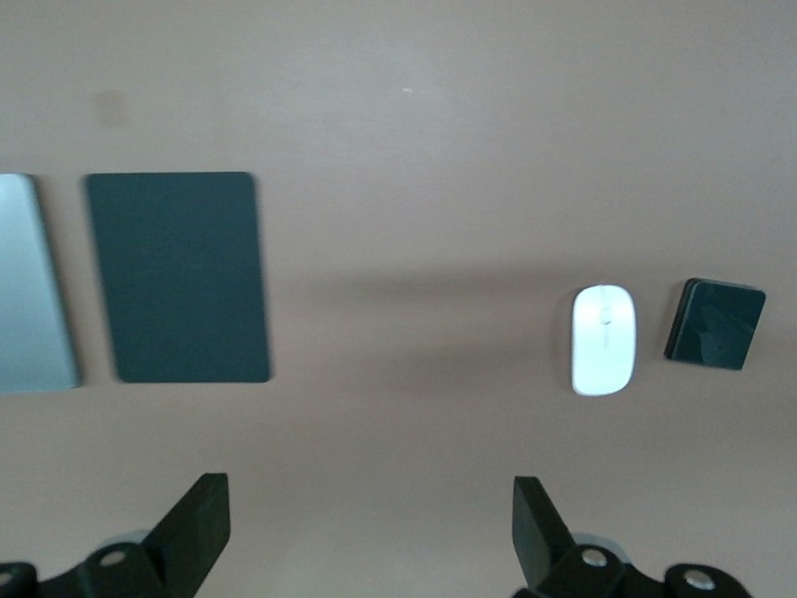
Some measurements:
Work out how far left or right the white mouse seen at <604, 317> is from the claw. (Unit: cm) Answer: right 20.3 centimeters
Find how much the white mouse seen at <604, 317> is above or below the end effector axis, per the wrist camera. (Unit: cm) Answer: up 2.4 centimeters
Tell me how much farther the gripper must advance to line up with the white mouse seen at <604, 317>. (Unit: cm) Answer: 29.9 centimeters
